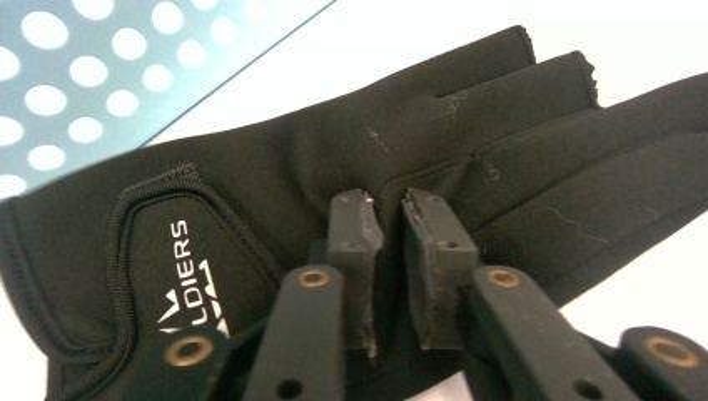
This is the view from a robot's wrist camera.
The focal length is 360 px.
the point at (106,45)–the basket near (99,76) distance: 10 millimetres
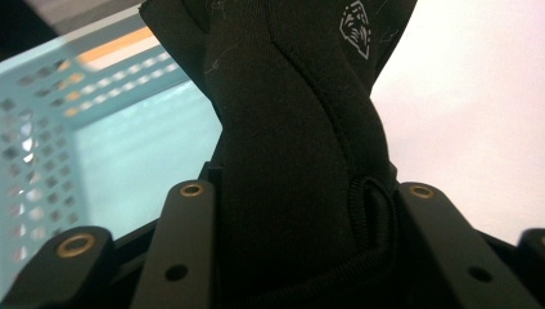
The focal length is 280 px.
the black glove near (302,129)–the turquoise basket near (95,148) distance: 263 millimetres
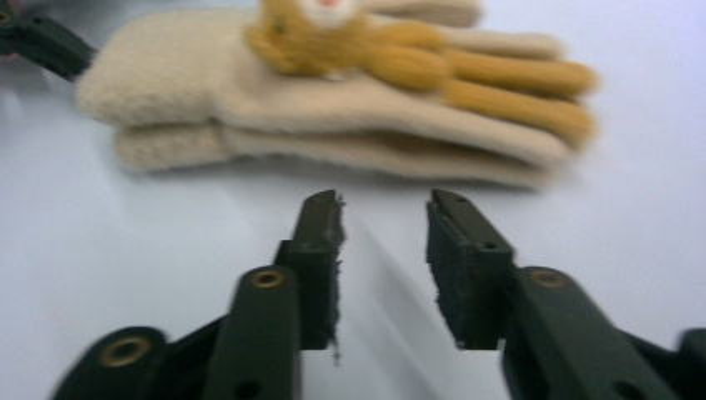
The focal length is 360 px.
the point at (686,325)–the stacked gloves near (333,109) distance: 142 millimetres
